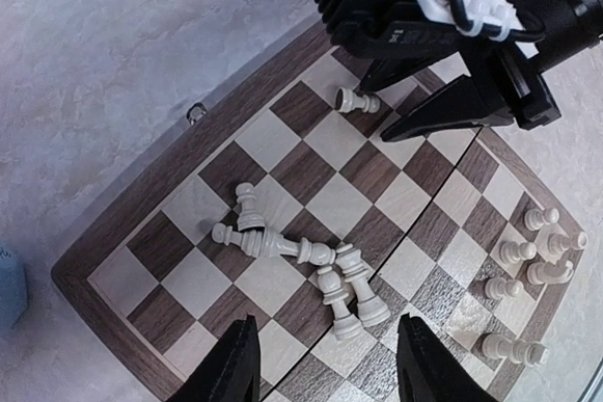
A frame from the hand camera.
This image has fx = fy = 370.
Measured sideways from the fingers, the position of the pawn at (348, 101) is 1.5 centimetres to the right.
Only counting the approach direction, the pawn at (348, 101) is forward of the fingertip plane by 15.8 centimetres.
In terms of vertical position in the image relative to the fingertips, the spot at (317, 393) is further down.
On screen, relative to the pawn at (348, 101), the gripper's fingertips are lower.
